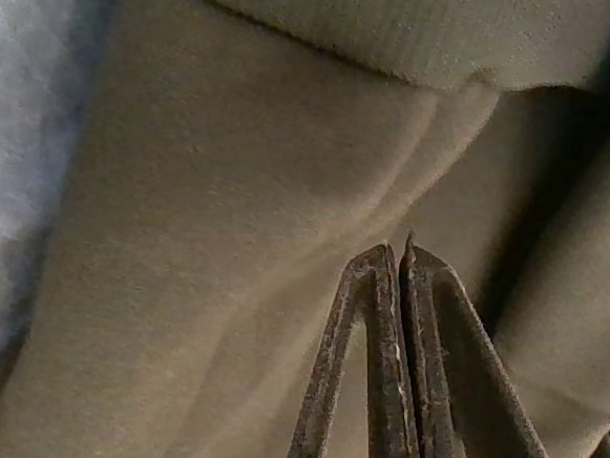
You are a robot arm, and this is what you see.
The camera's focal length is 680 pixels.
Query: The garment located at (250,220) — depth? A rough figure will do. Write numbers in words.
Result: Fifteen centimetres.
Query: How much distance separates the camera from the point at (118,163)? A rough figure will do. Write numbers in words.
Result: Fourteen centimetres.
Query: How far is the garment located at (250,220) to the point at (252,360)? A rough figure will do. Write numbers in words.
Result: Five centimetres.
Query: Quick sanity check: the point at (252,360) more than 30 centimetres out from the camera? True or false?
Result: False.
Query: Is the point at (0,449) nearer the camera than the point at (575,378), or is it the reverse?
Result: The point at (0,449).
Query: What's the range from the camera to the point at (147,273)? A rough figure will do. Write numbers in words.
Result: Fifteen centimetres.
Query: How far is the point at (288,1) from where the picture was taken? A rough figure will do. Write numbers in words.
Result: Thirteen centimetres.
